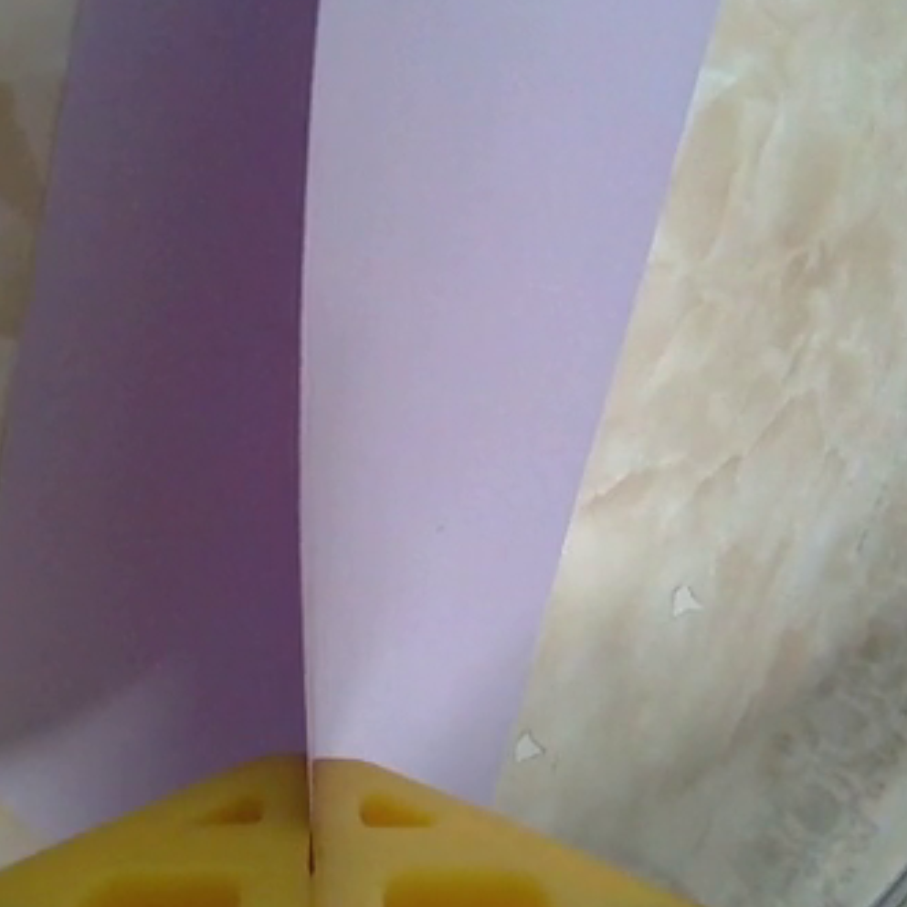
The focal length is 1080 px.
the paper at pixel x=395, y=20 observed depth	4.4 inches
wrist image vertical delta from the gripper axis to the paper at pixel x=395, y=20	up by 2.4 inches
